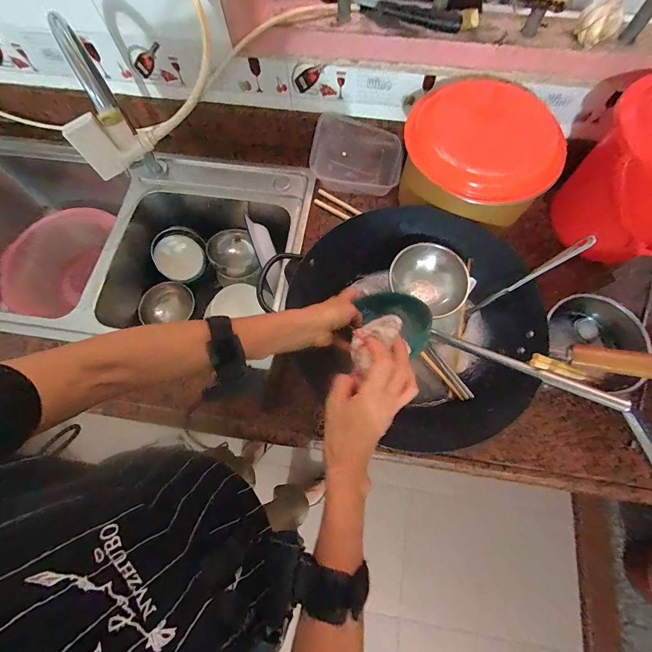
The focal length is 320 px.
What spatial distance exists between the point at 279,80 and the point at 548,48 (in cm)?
41.8

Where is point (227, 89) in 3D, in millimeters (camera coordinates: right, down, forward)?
(-181, -433, 592)

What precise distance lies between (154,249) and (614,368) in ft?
2.724

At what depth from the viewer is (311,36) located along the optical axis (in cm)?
50.6

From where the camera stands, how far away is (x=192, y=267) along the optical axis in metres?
0.776

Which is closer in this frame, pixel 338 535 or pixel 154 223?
pixel 338 535

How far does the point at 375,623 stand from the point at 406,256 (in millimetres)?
1257

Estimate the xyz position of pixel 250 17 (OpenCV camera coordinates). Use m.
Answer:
(-0.118, -0.484, 0.507)

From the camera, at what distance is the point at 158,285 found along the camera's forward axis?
28.69 inches

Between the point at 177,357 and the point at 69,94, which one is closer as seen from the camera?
the point at 177,357

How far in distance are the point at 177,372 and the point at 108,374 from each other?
0.201ft

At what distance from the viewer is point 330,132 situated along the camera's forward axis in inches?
24.46

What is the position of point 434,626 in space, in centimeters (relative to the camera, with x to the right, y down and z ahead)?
(38.0, 105.4, 113.4)

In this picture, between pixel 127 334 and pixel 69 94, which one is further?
pixel 69 94

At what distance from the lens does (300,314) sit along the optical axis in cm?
38.6

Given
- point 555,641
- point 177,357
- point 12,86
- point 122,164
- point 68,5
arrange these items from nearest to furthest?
point 177,357, point 122,164, point 68,5, point 12,86, point 555,641

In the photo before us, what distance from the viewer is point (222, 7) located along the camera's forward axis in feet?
1.564

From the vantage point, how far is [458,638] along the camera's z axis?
1.092 metres

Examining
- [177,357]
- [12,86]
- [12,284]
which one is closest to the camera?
[177,357]

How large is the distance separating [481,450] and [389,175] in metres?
0.526

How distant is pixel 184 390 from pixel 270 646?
1.114ft

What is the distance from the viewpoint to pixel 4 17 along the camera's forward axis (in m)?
0.544

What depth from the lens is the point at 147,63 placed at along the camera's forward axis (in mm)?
579
